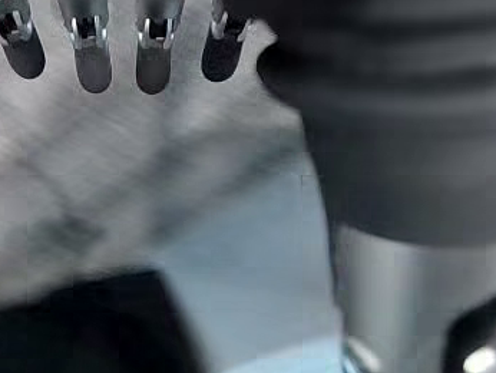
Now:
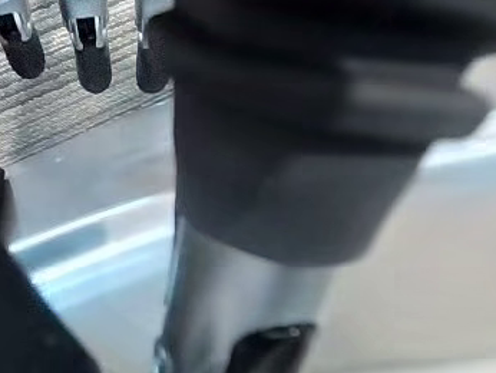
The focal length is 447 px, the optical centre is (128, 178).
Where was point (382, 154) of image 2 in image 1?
on the gripper
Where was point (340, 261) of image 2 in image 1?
on the gripper
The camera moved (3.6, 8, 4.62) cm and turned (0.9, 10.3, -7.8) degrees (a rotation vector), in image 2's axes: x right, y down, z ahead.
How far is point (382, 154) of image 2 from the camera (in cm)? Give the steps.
Match in image 1: it moves with the camera, so can't triangulate
Depth by eye: about 6.0 cm
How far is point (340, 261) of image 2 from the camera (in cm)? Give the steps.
Match in image 1: it moves with the camera, so can't triangulate
Depth by eye: about 7.2 cm
